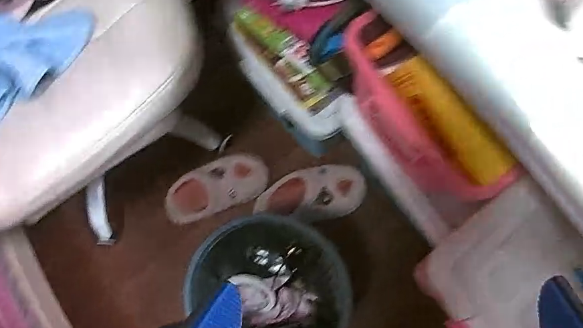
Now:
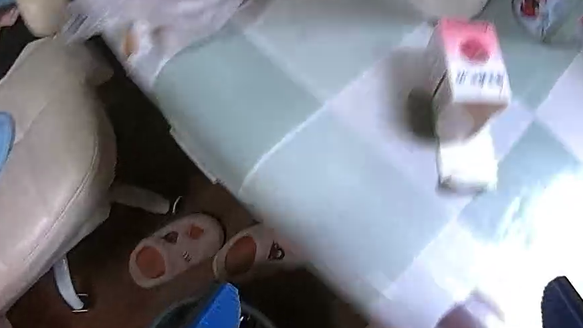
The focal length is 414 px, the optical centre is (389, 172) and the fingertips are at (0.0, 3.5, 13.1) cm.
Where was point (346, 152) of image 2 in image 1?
[508, 21]
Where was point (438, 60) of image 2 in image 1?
out of view
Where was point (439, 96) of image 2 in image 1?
[571, 1]
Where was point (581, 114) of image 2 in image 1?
out of view
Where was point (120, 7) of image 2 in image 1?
out of view
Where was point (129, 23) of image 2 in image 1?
out of view
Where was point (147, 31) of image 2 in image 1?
out of view
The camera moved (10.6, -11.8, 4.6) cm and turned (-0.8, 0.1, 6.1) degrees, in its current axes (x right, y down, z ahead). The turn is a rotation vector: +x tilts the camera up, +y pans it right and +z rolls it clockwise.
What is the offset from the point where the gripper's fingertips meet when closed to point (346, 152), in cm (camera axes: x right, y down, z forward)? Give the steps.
Same point in image 1: (508, 21)
Lens distortion: too large to triangulate
Estimated depth ≈ 25.0 cm
Right of the camera = (x - centre x) · depth / focal length = (346 - 389) · 25.0 / 414 = -2.6 cm
Down from the camera = (y - centre y) · depth / focal length = (152 - 172) · 25.0 / 414 = -1.2 cm
From the fingertips = (right, down, depth) - fingertips = (-2.6, -1.2, 25.0) - (0.0, 3.5, 13.1) = (-2.6, -4.7, 11.9) cm
Between the fingers? no
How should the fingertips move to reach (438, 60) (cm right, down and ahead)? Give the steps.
Same point in image 1: out of view, so can't triangulate
Estimated depth ≈ 25.3 cm
Right of the camera ≈ 3.1 cm
Down from the camera ≈ -7.0 cm
From the fingertips = (right, down, depth) - fingertips = (3.1, -7.0, 25.3) - (0.0, 3.5, 13.1) = (3.1, -10.5, 12.2) cm
Between the fingers? no
